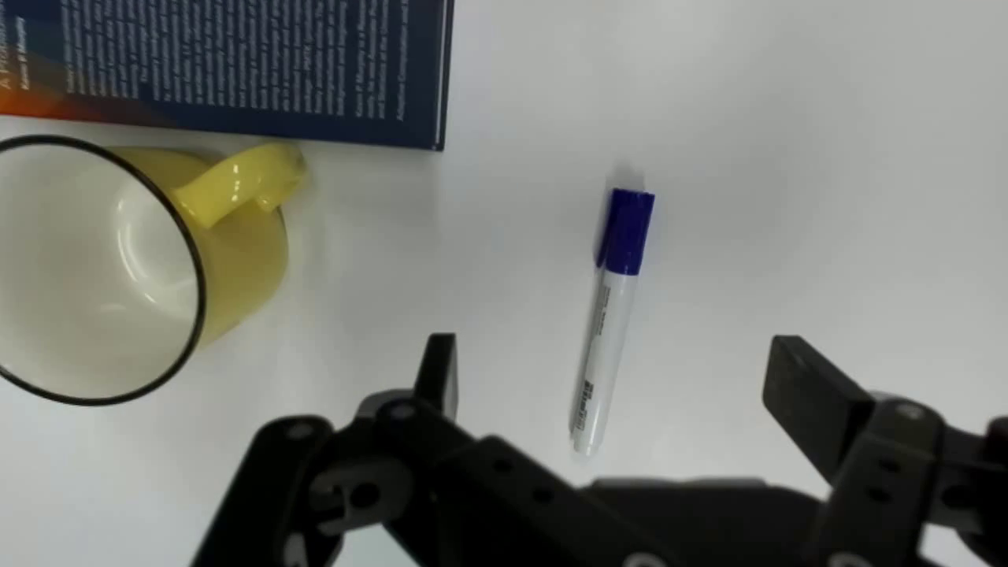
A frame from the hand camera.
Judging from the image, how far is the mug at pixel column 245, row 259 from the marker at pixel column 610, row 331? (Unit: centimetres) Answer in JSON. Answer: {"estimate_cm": 16.1}
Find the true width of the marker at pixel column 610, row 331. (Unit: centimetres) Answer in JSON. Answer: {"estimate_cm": 1.8}
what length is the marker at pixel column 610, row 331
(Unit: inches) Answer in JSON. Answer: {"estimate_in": 5.4}
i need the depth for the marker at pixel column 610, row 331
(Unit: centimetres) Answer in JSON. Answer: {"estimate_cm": 27.0}
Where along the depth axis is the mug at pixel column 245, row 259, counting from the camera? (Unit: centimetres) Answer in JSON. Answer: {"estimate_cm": 23.1}
